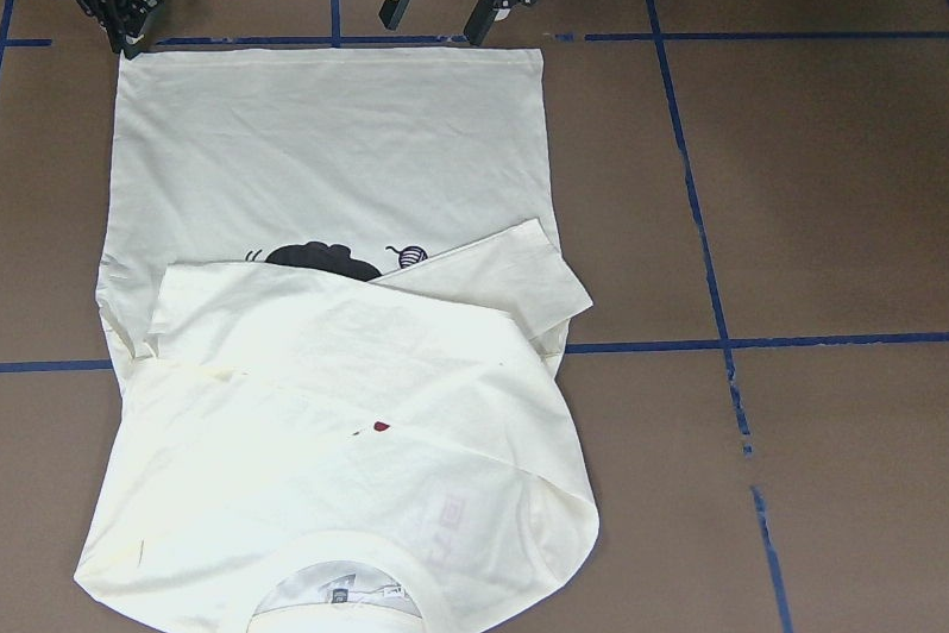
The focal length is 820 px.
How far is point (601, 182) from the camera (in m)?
0.933
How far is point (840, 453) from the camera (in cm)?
81.5
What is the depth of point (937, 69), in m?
1.021
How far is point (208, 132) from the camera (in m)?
0.937
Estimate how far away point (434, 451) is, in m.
0.798
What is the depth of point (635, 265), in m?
0.889
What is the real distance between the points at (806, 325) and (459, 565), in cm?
44.8
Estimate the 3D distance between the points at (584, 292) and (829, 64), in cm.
46.2
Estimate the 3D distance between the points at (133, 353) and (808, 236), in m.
0.738
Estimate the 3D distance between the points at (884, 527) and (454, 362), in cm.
43.7
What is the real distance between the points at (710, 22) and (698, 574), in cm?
65.9
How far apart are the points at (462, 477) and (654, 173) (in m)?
0.415
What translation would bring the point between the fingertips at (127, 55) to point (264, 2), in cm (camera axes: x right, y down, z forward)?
14.9, -7.9, 6.1
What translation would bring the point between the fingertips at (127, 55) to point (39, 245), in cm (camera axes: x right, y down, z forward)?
-6.6, 22.2, -8.4
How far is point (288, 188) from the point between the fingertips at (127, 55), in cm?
25.4
